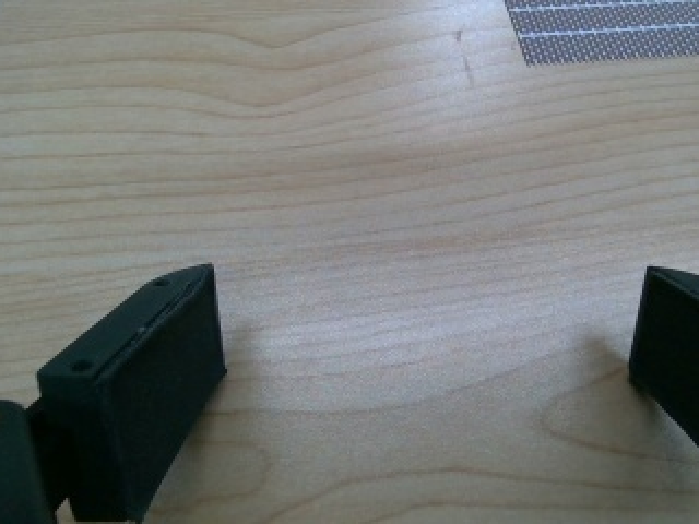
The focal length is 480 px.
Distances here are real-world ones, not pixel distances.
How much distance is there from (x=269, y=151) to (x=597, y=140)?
0.290 ft

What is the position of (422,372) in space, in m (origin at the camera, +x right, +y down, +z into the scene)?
(0.016, 0.023, 0.099)

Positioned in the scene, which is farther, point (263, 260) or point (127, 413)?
point (263, 260)

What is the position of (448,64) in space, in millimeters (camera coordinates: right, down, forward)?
(30, -59, 139)

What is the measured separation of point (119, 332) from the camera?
6.9 cm

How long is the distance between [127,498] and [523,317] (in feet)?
0.263

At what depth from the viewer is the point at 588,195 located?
116 millimetres

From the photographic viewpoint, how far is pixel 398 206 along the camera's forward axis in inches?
4.65

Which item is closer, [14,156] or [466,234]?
[466,234]

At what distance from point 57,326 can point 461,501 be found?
0.094 meters

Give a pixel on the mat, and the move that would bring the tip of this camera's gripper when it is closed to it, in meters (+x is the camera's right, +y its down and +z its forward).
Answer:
(673,29), offset (0.084, -0.081, 0.028)

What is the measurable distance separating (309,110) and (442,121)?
0.123ft

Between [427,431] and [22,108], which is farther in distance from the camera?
[22,108]

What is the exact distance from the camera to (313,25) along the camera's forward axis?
150 mm

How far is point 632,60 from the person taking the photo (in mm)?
136

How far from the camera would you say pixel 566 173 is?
119mm

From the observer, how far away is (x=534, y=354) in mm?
99

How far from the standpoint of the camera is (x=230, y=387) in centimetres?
10.1
